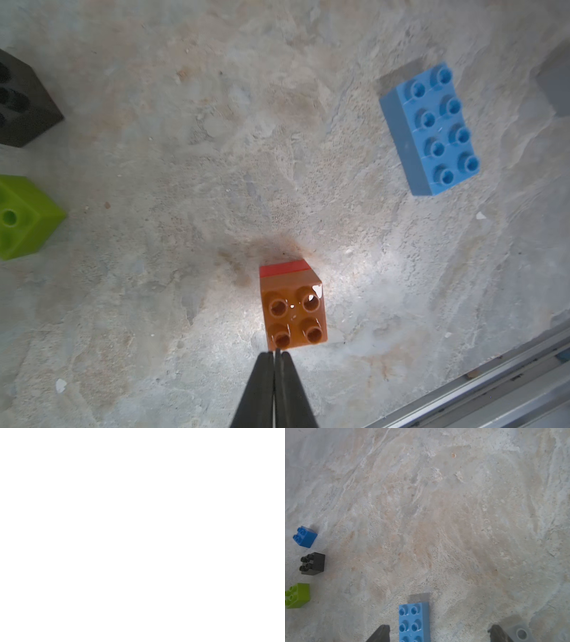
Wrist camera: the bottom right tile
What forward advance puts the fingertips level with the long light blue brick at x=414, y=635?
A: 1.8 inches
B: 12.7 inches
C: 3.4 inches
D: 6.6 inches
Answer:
A
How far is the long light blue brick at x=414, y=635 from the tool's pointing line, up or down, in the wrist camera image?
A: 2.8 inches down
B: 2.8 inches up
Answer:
A
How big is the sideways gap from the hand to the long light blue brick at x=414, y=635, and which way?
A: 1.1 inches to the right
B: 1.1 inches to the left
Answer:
B
